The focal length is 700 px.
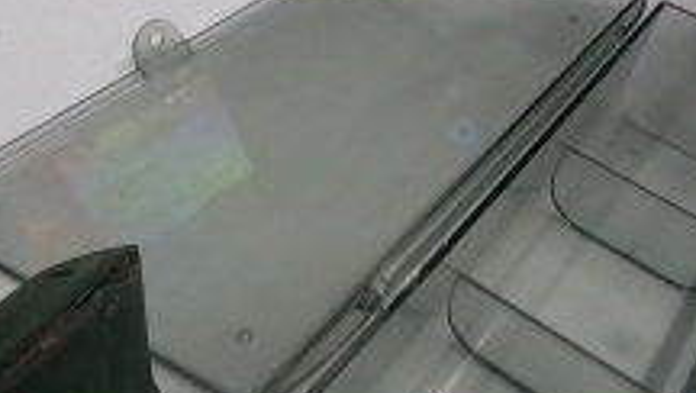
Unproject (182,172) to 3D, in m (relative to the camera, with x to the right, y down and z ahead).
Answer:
(-0.047, -0.007, 0.206)

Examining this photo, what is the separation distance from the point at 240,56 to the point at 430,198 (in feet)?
0.284

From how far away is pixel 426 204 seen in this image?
0.207m

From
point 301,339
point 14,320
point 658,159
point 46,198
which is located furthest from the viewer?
point 658,159

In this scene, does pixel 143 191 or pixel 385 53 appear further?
pixel 385 53

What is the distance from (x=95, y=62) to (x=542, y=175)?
14.9cm

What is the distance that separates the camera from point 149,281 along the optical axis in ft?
0.586

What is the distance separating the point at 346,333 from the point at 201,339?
0.195ft

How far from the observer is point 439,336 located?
172mm

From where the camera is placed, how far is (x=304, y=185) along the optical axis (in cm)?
20.8

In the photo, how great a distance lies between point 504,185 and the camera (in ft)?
0.500

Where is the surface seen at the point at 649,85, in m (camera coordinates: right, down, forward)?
(0.101, -0.037, 0.231)

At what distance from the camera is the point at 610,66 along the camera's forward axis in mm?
189

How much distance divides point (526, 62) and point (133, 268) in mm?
207

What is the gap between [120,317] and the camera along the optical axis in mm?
84

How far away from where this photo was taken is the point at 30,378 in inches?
2.63

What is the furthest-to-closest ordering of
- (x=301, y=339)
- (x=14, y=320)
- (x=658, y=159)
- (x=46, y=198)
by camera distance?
(x=658, y=159), (x=46, y=198), (x=301, y=339), (x=14, y=320)

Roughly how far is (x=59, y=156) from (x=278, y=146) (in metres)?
0.063

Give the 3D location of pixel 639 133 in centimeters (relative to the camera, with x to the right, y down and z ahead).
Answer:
(10.1, -2.2, 23.9)

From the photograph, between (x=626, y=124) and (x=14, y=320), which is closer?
(x=14, y=320)

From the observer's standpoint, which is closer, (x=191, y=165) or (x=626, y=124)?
(x=191, y=165)

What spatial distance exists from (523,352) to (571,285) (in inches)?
1.14

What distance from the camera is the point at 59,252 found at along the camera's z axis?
0.597 feet
